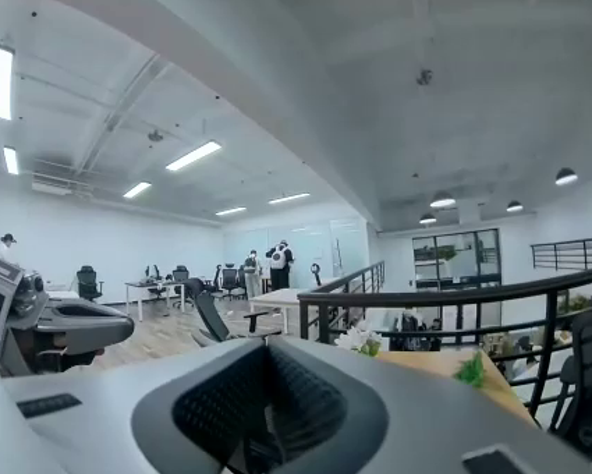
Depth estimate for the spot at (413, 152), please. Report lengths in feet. 13.2
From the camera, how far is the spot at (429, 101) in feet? 8.3
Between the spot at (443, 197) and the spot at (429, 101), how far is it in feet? 5.9
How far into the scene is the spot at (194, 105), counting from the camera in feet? 8.0
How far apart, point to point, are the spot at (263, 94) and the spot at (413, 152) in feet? 13.6
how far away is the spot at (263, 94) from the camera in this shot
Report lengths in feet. 3.4
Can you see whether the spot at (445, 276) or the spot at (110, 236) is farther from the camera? spot at (445, 276)
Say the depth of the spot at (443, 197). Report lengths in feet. 11.7
